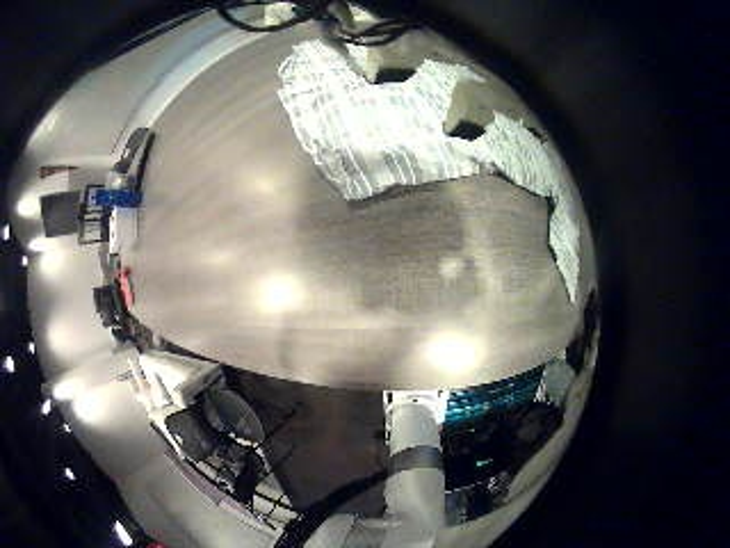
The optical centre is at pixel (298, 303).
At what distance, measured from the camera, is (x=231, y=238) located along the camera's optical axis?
28.5cm

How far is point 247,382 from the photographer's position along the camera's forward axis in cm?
152.9

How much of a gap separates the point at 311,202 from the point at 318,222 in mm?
32

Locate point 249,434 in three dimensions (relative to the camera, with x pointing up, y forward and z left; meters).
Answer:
(-0.934, 1.002, 0.335)

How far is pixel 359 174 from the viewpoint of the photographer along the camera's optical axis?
0.554 feet

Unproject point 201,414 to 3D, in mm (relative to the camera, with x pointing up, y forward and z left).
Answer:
(-831, 1035, 714)

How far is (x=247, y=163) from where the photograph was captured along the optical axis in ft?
0.79

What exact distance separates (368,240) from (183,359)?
6.515ft

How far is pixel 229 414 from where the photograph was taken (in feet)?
3.44

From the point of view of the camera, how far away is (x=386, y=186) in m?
0.16

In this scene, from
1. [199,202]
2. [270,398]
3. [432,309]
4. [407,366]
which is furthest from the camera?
[270,398]

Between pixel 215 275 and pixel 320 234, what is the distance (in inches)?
8.79

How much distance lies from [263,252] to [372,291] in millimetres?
172

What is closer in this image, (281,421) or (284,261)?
(284,261)

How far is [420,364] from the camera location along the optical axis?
0.19 meters

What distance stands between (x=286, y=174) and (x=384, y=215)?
0.16 m

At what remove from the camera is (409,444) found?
0.632 ft

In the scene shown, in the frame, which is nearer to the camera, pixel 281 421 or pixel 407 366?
pixel 407 366

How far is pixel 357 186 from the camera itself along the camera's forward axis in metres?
0.18

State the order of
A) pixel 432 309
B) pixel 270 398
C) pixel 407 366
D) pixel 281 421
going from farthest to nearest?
pixel 270 398, pixel 281 421, pixel 407 366, pixel 432 309

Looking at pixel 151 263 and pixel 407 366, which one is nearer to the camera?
pixel 407 366

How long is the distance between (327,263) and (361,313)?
8.0 cm

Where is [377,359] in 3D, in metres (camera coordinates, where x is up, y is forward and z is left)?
(-0.077, 0.216, -0.111)
